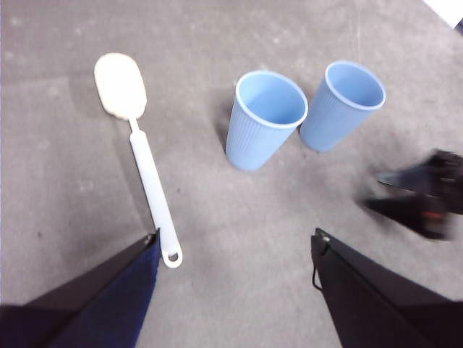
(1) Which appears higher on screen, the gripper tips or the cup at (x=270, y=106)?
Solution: The cup at (x=270, y=106) is higher in the camera image.
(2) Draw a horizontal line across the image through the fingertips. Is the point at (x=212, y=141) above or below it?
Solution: In the image, the point at (x=212, y=141) is above the fingertips.
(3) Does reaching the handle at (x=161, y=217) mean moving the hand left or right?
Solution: Looks like left.
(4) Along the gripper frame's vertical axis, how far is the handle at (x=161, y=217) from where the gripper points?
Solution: Move the gripper 9.7 centimeters down.
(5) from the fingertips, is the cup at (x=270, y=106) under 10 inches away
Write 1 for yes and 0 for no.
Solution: 0
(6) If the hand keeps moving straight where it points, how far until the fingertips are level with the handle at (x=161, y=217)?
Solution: The handle at (x=161, y=217) is 21.3 centimeters ahead.
